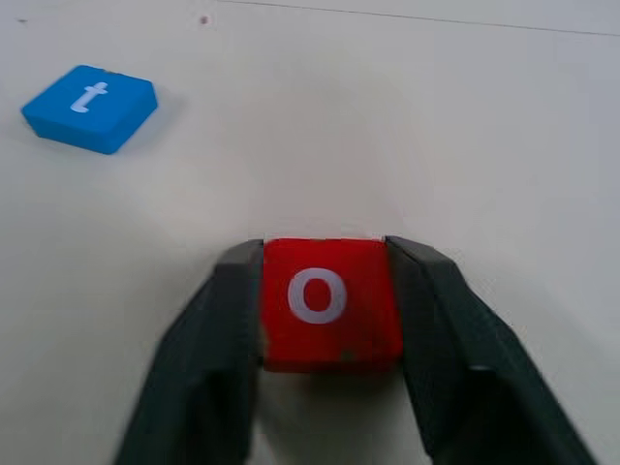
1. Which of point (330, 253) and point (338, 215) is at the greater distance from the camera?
point (338, 215)
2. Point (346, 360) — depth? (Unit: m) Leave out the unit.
0.082
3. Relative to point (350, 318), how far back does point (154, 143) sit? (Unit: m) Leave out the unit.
0.054
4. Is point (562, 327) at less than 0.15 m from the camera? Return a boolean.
true
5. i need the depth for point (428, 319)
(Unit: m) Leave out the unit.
0.070
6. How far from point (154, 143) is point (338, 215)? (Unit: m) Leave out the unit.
0.075
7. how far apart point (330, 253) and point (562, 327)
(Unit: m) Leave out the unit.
0.064
